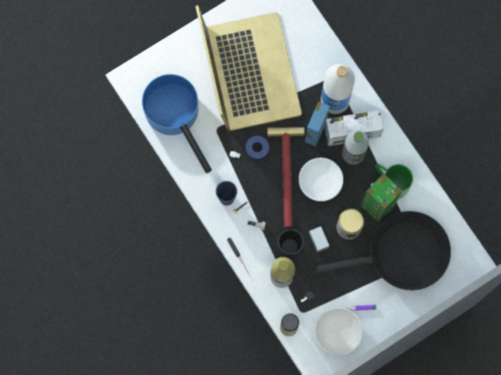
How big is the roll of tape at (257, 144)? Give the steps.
True span ≈ 7.2 cm
Edge pixels: (257, 136), (257, 159)
Apparent span = 159 - 136 = 23 px
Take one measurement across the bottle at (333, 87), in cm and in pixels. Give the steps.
True span ≈ 8.2 cm
Edge pixels: (323, 86), (351, 91)
Apparent span = √((351 - 323)² + (91 - 86)²) = 28 px
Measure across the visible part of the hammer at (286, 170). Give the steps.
True span ≈ 30.7 cm
Edge pixels: (286, 127), (286, 227)
Apparent span = 227 - 127 = 100 px
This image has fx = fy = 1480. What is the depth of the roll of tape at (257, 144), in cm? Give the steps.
Depth = focal length × true span / apparent span = 1480 × 7.2 / 23 = 463.3 cm
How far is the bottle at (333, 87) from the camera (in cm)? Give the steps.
Depth = focal length × true span / apparent span = 1480 × 8.2 / 28 = 433.4 cm
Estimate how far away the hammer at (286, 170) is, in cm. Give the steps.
Depth = focal length × true span / apparent span = 1480 × 30.7 / 100 = 454.4 cm
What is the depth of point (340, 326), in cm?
437.7
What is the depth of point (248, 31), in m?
4.559
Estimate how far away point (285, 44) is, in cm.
455.1
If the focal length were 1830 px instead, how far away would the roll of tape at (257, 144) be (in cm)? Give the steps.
Depth = focal length × true span / apparent span = 1830 × 7.2 / 23 = 572.9 cm
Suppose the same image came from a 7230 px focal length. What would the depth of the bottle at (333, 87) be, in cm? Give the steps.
Depth = focal length × true span / apparent span = 7230 × 8.2 / 28 = 2117.4 cm
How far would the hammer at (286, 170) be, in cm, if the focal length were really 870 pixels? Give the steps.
Depth = focal length × true span / apparent span = 870 × 30.7 / 100 = 267.1 cm
